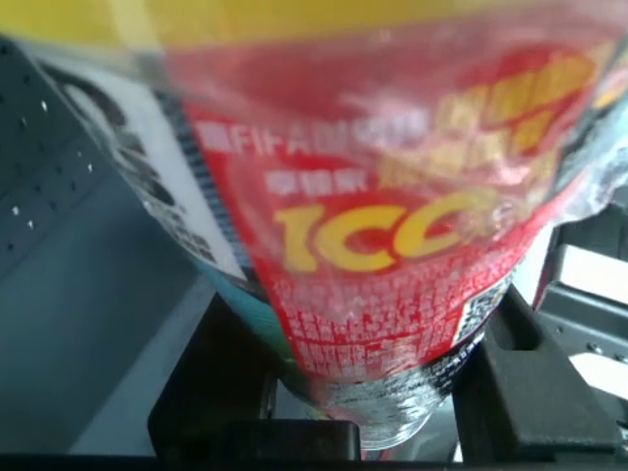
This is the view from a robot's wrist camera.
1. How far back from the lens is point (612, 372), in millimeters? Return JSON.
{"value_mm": 396}
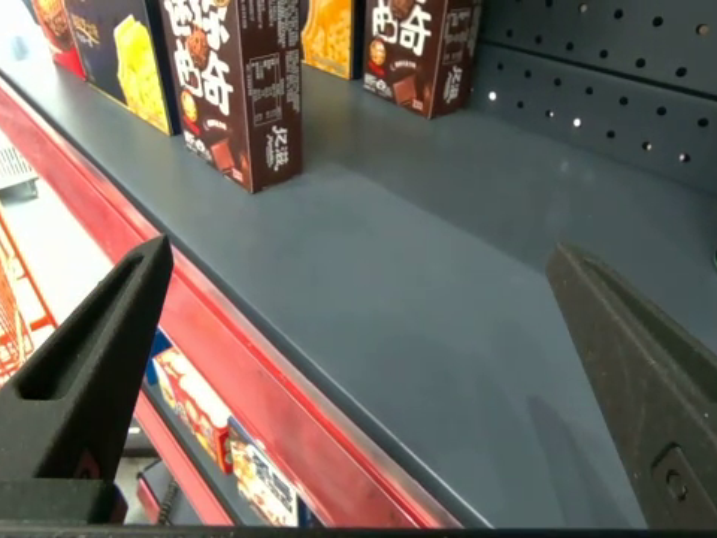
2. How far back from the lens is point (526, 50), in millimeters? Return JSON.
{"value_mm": 408}
